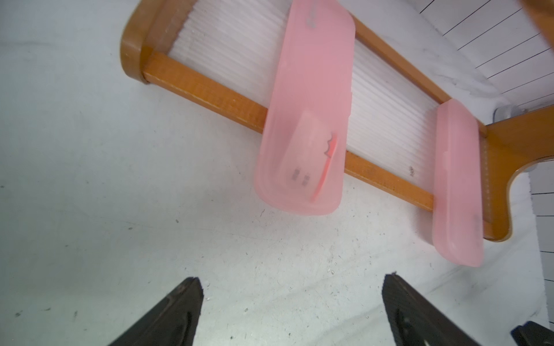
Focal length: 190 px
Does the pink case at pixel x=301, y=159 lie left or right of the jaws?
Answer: Right
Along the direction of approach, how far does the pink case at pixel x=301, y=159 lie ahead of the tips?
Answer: Approx. 7.7 cm
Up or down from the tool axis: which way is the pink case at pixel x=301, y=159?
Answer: Up
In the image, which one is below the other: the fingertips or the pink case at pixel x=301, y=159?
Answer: The fingertips
